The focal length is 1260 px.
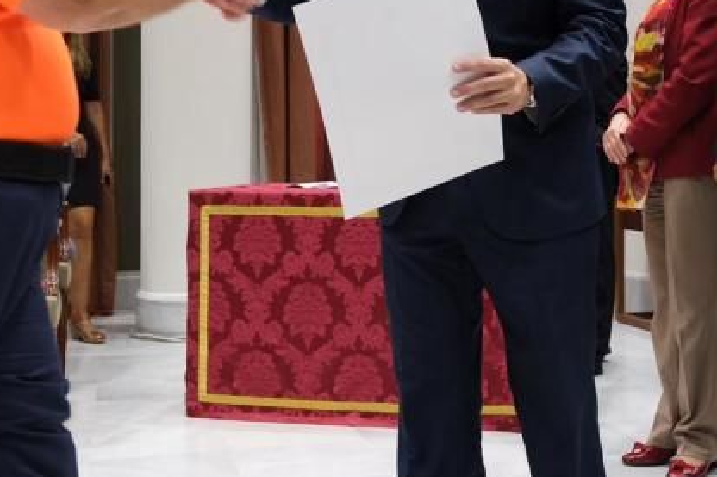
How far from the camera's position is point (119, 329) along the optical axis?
5590 millimetres

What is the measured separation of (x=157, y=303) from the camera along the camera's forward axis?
17.6 ft

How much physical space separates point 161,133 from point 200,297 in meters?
1.73

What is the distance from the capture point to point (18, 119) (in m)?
1.55

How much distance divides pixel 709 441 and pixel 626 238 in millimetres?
2944

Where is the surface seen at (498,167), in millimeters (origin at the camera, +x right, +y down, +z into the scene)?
(205, -103, 1832)

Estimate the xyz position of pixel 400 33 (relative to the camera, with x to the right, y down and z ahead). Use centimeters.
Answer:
(6, -28, 170)

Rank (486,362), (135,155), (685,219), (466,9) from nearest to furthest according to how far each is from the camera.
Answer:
(466,9) → (685,219) → (486,362) → (135,155)

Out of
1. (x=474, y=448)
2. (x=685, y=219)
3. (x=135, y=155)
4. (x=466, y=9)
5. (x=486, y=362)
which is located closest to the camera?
(x=466, y=9)

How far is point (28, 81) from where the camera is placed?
1561 millimetres

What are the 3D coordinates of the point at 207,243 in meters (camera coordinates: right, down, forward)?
(-0.42, 0.01, 3.69)

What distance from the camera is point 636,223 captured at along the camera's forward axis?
16.0ft

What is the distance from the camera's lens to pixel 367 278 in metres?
3.60

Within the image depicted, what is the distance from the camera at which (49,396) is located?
1.76m

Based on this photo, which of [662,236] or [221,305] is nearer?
[662,236]

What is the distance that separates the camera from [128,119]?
19.8 ft

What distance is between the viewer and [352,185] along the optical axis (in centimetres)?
178

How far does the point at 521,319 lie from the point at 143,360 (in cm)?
312

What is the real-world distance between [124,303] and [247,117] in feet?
3.88

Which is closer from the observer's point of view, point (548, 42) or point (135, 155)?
point (548, 42)

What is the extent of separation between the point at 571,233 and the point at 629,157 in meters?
1.12

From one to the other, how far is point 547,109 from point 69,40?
3.97 m
